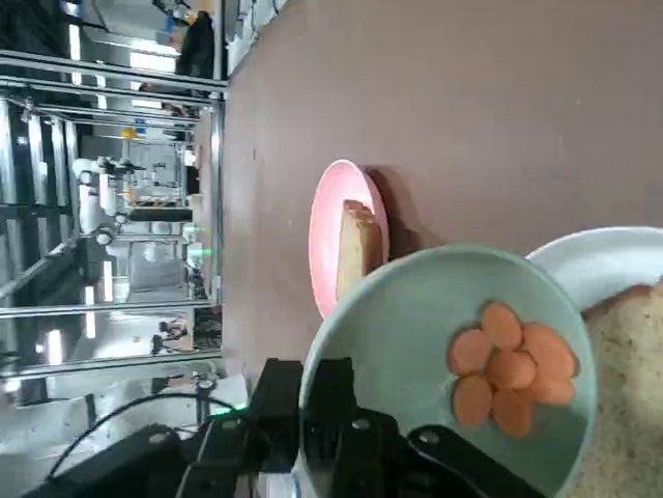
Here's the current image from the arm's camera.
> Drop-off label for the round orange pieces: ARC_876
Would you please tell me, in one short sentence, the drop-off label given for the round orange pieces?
The drop-off label for the round orange pieces is ARC_876.
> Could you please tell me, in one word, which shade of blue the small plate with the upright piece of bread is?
Pink
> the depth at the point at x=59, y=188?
159.7 inches
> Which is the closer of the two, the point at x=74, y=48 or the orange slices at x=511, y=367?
the orange slices at x=511, y=367
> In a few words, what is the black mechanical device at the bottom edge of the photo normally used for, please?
Gripping and holding objects
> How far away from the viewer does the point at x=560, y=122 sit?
8.7 inches
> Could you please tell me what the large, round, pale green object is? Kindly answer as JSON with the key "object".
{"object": "bowl"}
